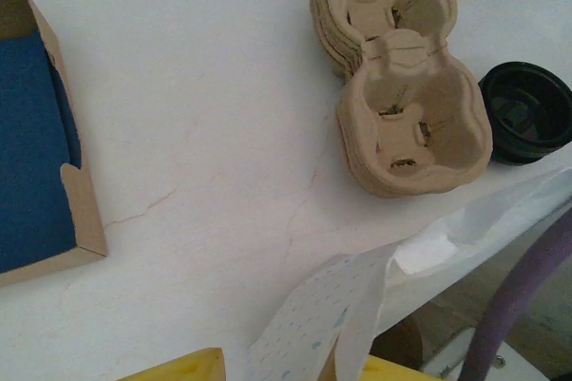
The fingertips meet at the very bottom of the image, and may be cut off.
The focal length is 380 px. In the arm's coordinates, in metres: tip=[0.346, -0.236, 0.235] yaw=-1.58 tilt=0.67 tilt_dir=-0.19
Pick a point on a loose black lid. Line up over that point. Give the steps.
Loose black lid: pixel (526, 100)
Spot straight below the gripper: (238, 326)
Offset right in the picture ≈ 0.264 m
Offset up in the picture ≈ 0.199 m
Picture right, in the arm's axes = (cos(yaw), sin(yaw)) = (cos(-1.58), sin(-1.58)) = (-0.009, -1.000)
Picture up, in the arm's axes = (-sin(yaw), cos(yaw)) = (1.000, -0.009)
Move = offset right × picture right + offset up × picture up = 0.264 × (-0.009, -1.000) + 0.199 × (1.000, -0.009) = (0.197, -0.266) m
New position = tip + move = (0.346, -0.236) + (0.197, -0.266) = (0.543, -0.502) m
Length of the move = √(0.197² + (-0.266)²) = 0.331 m
Lined up to begin with (within 0.02 m)? 0.331 ≥ 0.02, so no
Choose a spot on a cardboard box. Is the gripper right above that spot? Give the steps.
Cardboard box: pixel (69, 171)
Spot straight below the gripper: (238, 326)
Offset right in the picture ≈ -0.122 m
Offset up in the picture ≈ 0.110 m
Picture right, in the arm's axes = (cos(yaw), sin(yaw)) = (cos(-1.58), sin(-1.58)) = (-0.009, -1.000)
Picture up, in the arm's axes = (-sin(yaw), cos(yaw)) = (1.000, -0.009)
Move = offset right × picture right + offset up × picture up = -0.122 × (-0.009, -1.000) + 0.110 × (1.000, -0.009) = (0.111, 0.121) m
New position = tip + move = (0.346, -0.236) + (0.111, 0.121) = (0.457, -0.115) m
Length of the move = √(0.111² + 0.121²) = 0.164 m
Lined up (within 0.02 m)? 0.164 ≥ 0.02, so no
